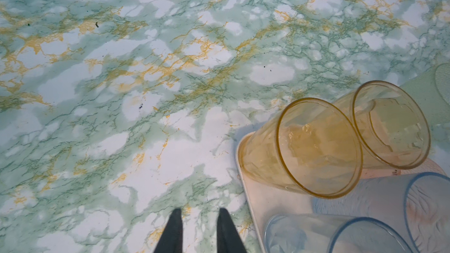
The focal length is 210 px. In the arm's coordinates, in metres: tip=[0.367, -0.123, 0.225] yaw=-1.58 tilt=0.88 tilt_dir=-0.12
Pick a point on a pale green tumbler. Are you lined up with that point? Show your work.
Pale green tumbler: at (445, 91)
Spot straight below the gripper: (175, 202)
Gap right in the picture ~ 0.356 m
Gap up in the picture ~ 0.127 m
Picture right, in the arm's axes = (cos(yaw), sin(yaw)) = (cos(-1.58), sin(-1.58)) = (-0.009, -1.000)
Picture up, in the arm's axes = (-sin(yaw), cos(yaw)) = (1.000, -0.009)
Move = gap right * picture right + gap up * picture up = 0.356 * (-0.009, -1.000) + 0.127 * (1.000, -0.009) = (0.124, -0.357) m
Target = tip + move = (0.367, -0.123) + (0.124, -0.357) = (0.491, -0.480) m
Distance to move = sqrt(0.124**2 + (-0.357)**2) = 0.378 m
Lined up (within 0.02 m)? 0.378 >= 0.02, so no
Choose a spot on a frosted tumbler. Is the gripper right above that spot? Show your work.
Frosted tumbler: at (422, 204)
Spot straight below the gripper: (175, 202)
Gap right in the picture ~ 0.259 m
Gap up in the picture ~ -0.001 m
Picture right, in the arm's axes = (cos(yaw), sin(yaw)) = (cos(-1.58), sin(-1.58)) = (-0.009, -1.000)
Picture up, in the arm's axes = (-sin(yaw), cos(yaw)) = (1.000, -0.009)
Move = gap right * picture right + gap up * picture up = 0.259 * (-0.009, -1.000) + (-0.001) * (1.000, -0.009) = (-0.003, -0.259) m
Target = tip + move = (0.367, -0.123) + (-0.003, -0.259) = (0.364, -0.382) m
Distance to move = sqrt((-0.003)**2 + (-0.259)**2) = 0.259 m
Lined up (within 0.02 m)? 0.259 >= 0.02, so no
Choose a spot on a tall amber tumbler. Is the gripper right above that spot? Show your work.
Tall amber tumbler: at (379, 97)
Spot straight below the gripper: (175, 202)
Gap right in the picture ~ 0.216 m
Gap up in the picture ~ 0.101 m
Picture right, in the arm's axes = (cos(yaw), sin(yaw)) = (cos(-1.58), sin(-1.58)) = (-0.009, -1.000)
Picture up, in the arm's axes = (-sin(yaw), cos(yaw)) = (1.000, -0.009)
Move = gap right * picture right + gap up * picture up = 0.216 * (-0.009, -1.000) + 0.101 * (1.000, -0.009) = (0.099, -0.217) m
Target = tip + move = (0.367, -0.123) + (0.099, -0.217) = (0.466, -0.340) m
Distance to move = sqrt(0.099**2 + (-0.217)**2) = 0.239 m
Lined up (within 0.02 m)? 0.239 >= 0.02, so no
